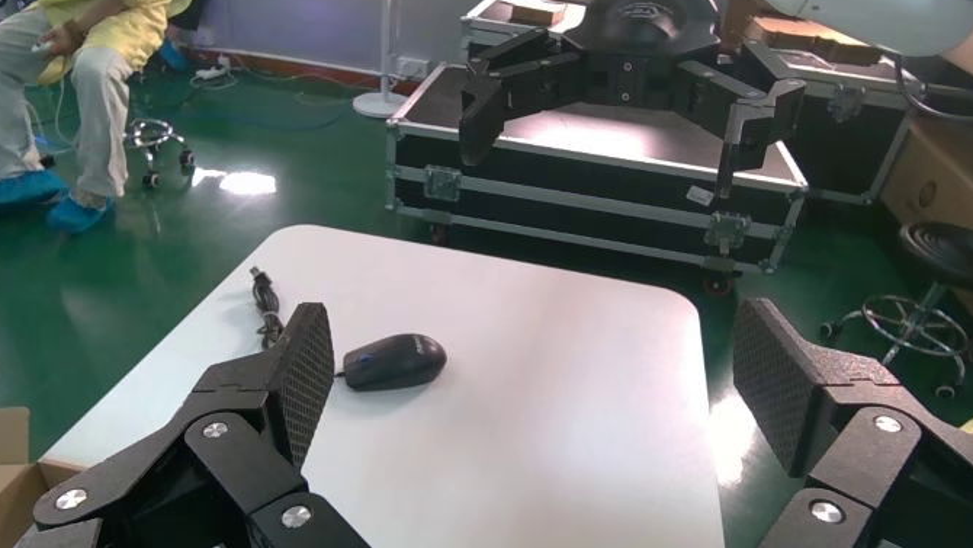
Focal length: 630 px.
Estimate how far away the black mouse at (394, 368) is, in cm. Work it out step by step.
Physical span ≈ 5.1 cm
Endpoints: (390, 337), (398, 388)
Span in pixels = √((398 − 390)² + (388 − 337)²) = 52 px
Depth = focal length × physical span / span in pixels = 630 × 5.1 / 52 = 61.8 cm
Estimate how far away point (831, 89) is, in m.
2.398
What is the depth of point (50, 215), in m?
2.088
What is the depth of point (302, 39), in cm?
333.8
